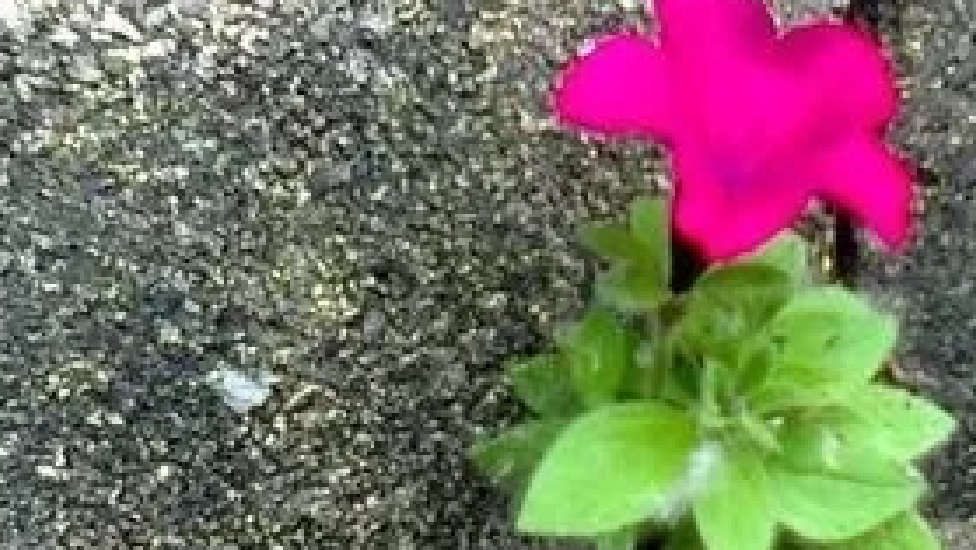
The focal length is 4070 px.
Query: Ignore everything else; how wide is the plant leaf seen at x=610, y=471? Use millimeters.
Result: 21 mm
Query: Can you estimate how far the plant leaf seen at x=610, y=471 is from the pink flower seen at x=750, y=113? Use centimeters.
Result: 6.7 cm
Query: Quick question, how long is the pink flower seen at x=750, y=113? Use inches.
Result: 2.2 in
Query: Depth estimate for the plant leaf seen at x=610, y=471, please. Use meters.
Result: 0.674 m
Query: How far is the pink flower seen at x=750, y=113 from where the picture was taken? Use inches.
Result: 25.5 in
